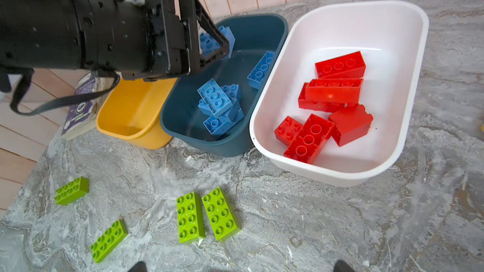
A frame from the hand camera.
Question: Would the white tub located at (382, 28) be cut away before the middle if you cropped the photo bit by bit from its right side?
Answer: yes

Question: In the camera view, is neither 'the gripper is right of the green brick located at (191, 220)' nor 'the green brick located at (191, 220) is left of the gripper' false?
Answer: yes

